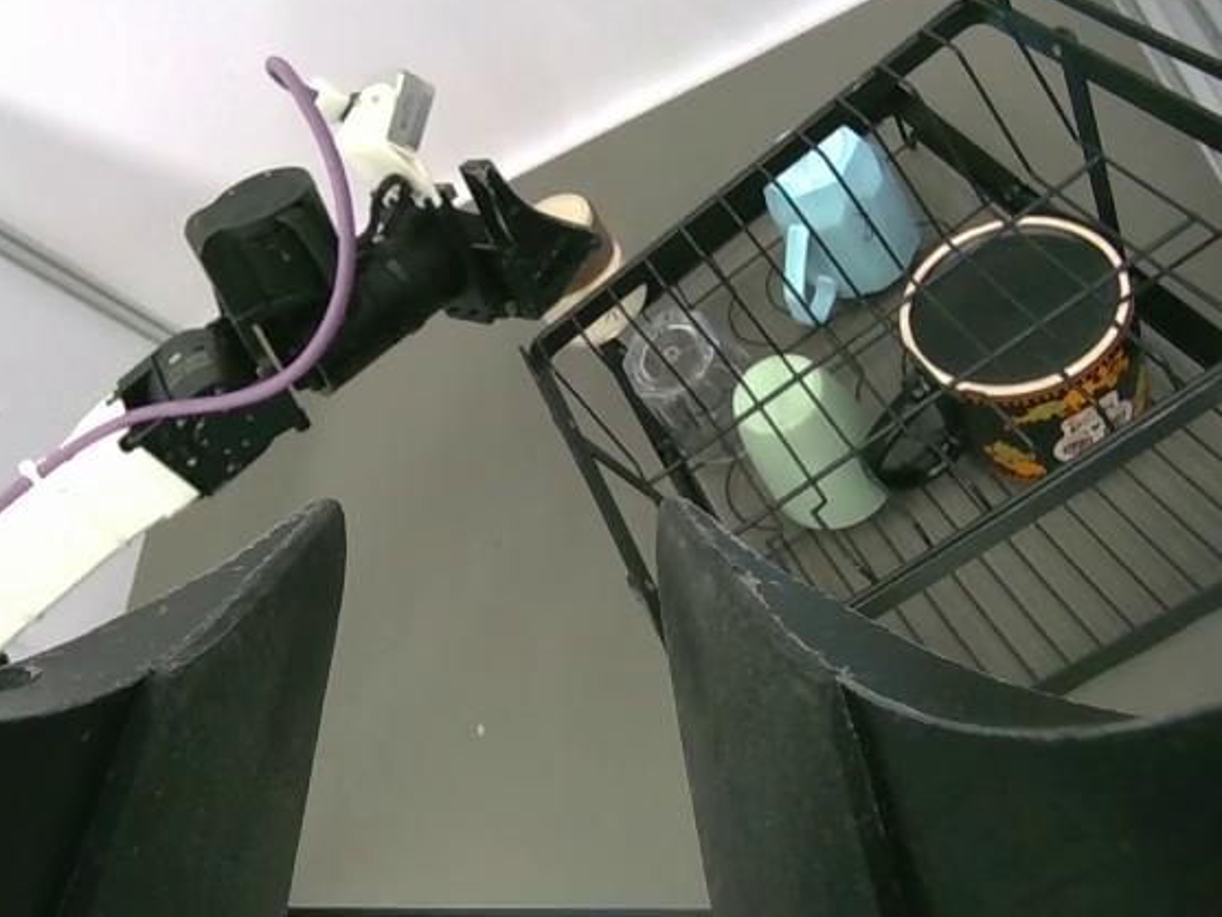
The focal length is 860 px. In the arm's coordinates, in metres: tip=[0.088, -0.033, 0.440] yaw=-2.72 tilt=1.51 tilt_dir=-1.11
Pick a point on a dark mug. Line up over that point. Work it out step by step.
Dark mug: pixel (1019, 341)
Spot straight below the gripper: (987, 841)
Offset right in the image ≈ 0.097 m
Offset up in the image ≈ 0.190 m
Image right, in the arm's axes = (cos(yaw), sin(yaw)) = (cos(-2.72), sin(-2.72)) = (-0.912, -0.409)
Image up, in the arm's axes = (-sin(yaw), cos(yaw)) = (0.409, -0.912)
Move = offset right × image right + offset up × image up = 0.097 × (-0.912, -0.409) + 0.190 × (0.409, -0.912) = (-0.011, -0.213) m
New position = tip + move = (0.088, -0.033) + (-0.011, -0.213) = (0.077, -0.246) m
Distance to move = √((-0.011)² + (-0.213)²) = 0.213 m
Lined up before moving (within 0.02 m)? 0.213 ≥ 0.02, so no
